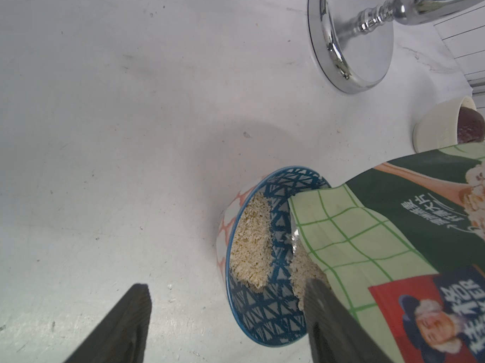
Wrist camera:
The gripper's remaining advance to be level with the breakfast bowl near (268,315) is 0.045 m.
The side offset from the fingertips to the breakfast bowl works out to 0.040 m to the right.
